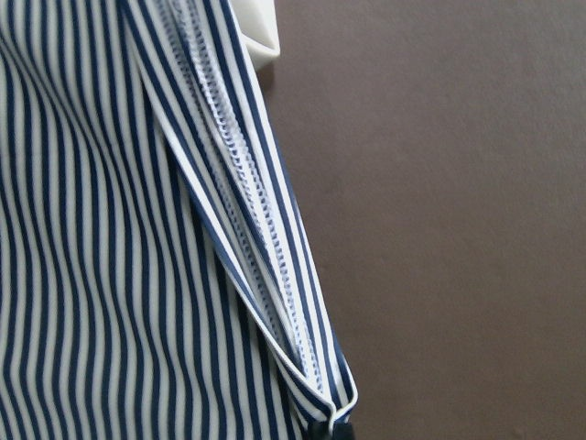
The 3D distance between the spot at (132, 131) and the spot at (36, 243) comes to six centimetres.
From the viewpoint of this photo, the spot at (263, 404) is sixteen centimetres away.
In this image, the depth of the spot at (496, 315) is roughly eighteen centimetres.
